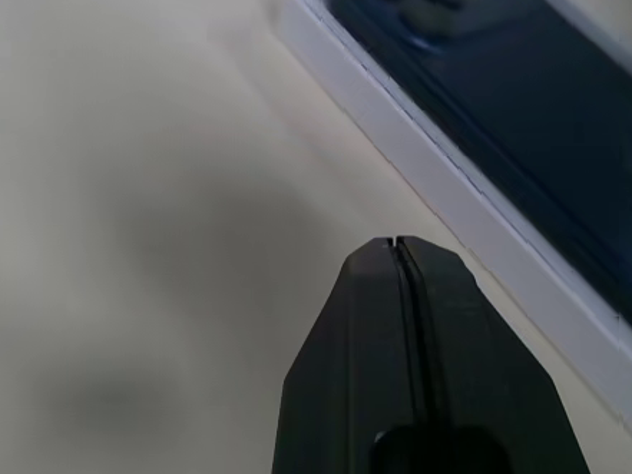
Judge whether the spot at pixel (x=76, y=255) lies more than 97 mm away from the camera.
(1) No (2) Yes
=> 2
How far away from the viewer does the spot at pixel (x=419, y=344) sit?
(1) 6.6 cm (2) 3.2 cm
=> 1
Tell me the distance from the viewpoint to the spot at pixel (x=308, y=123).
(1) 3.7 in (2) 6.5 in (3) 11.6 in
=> 2
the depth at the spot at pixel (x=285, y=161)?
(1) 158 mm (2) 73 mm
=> 1
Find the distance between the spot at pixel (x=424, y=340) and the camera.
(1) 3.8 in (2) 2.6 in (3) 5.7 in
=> 2
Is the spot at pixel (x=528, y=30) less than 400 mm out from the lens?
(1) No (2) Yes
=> 2
